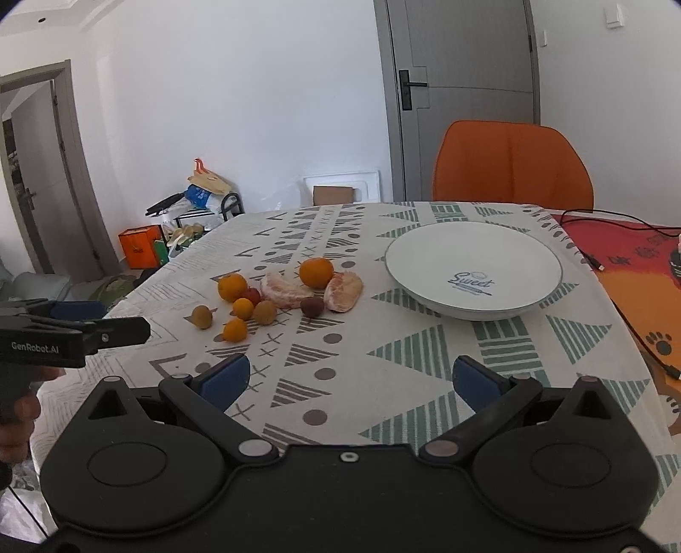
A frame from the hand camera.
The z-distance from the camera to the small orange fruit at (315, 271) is 37.1 cm.
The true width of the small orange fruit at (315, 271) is 4.2 cm.
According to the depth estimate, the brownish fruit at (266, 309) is 33.0 cm from the camera.
